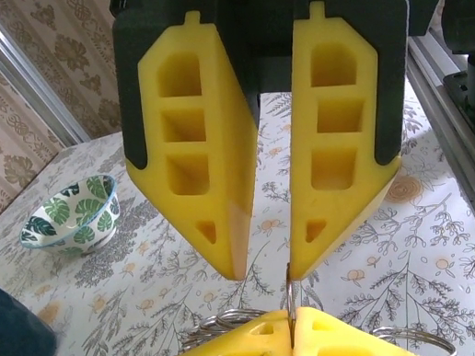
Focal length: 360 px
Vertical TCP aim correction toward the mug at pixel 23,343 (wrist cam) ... down
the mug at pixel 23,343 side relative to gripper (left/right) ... left
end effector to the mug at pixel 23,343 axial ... 15 cm
